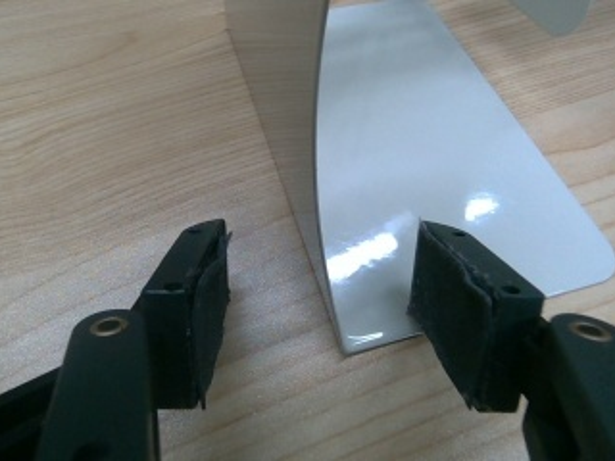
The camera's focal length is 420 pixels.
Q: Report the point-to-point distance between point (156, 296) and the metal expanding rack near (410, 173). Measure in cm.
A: Close to 9.4cm.
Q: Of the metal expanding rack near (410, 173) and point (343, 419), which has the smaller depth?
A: That's point (343, 419).
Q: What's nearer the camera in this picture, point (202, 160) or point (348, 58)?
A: Point (202, 160) is closer.
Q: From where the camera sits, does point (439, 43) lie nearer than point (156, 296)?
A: No
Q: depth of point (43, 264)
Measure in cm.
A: Around 10.9cm.
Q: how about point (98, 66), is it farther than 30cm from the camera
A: No
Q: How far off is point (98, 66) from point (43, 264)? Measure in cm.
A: Straight line: 8.2cm.
